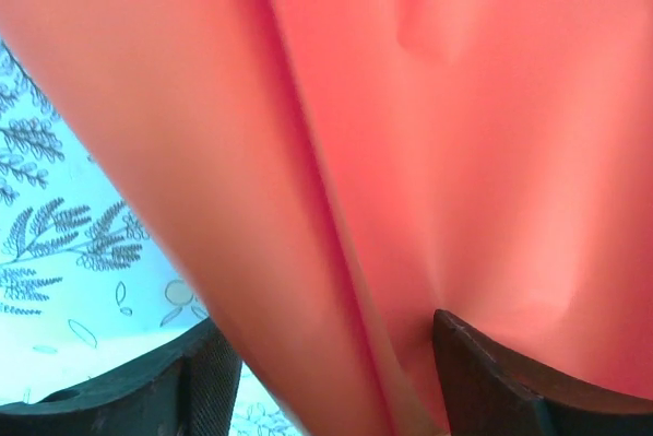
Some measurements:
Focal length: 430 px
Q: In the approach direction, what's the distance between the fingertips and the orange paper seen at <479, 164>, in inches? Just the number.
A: 1.0
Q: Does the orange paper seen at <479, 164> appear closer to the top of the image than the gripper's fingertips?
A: yes
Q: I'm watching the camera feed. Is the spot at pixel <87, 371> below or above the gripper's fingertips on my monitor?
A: below
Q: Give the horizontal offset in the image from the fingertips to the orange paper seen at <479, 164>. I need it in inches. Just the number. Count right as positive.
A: 1.7
